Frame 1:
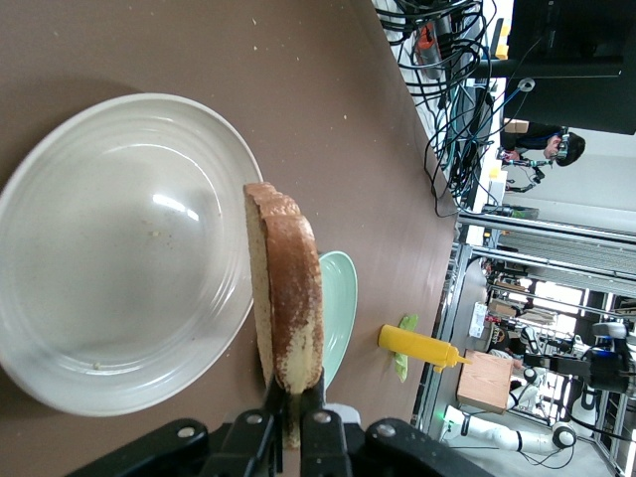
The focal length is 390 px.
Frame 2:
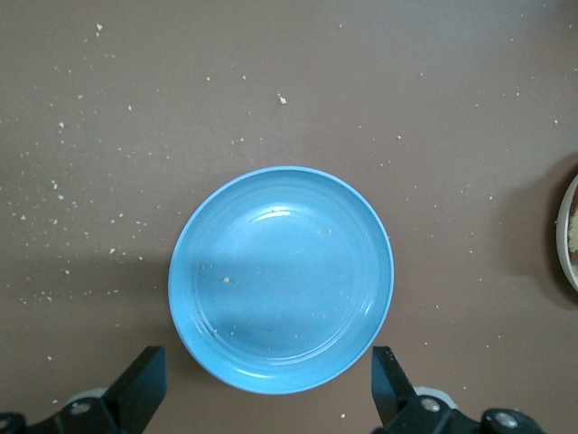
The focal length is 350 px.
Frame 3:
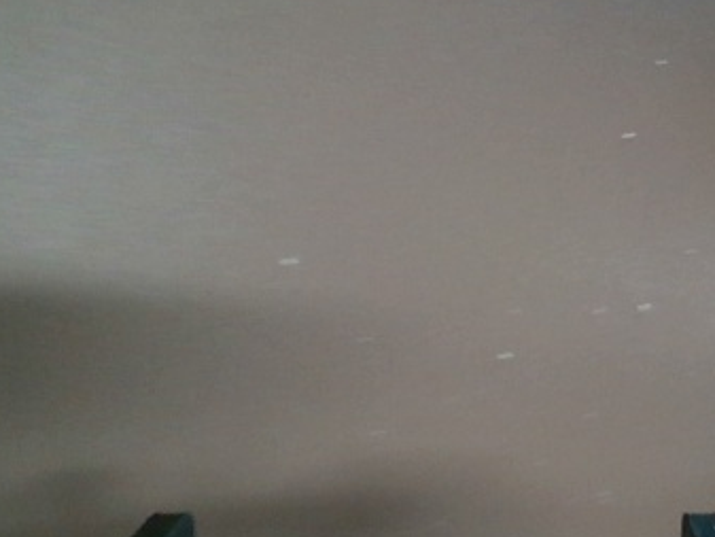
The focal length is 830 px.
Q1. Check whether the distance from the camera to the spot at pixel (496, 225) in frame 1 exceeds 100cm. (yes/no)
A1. yes

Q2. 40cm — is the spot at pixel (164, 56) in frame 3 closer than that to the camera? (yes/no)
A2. yes

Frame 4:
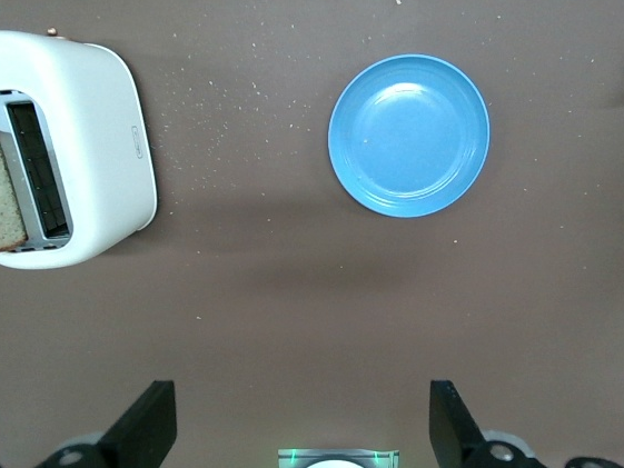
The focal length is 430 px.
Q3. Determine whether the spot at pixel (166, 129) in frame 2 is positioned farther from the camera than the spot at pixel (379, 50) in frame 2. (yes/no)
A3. no

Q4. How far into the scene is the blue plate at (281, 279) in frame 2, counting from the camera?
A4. about 31.8cm

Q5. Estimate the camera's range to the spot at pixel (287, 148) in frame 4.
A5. about 55.6cm

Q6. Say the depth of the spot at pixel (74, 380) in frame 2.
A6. about 28.3cm

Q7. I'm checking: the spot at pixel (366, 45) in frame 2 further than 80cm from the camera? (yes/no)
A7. no

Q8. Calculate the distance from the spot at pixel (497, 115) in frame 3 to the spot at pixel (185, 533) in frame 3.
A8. about 15.3cm

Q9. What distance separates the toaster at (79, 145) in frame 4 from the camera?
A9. about 40.7cm

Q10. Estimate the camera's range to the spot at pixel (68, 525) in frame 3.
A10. about 21.2cm

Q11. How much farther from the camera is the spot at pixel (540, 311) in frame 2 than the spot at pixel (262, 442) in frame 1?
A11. 30.7cm

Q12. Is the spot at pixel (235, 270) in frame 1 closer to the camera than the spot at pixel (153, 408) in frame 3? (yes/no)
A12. no

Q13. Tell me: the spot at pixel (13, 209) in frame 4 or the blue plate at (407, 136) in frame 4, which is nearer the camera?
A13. the spot at pixel (13, 209) in frame 4

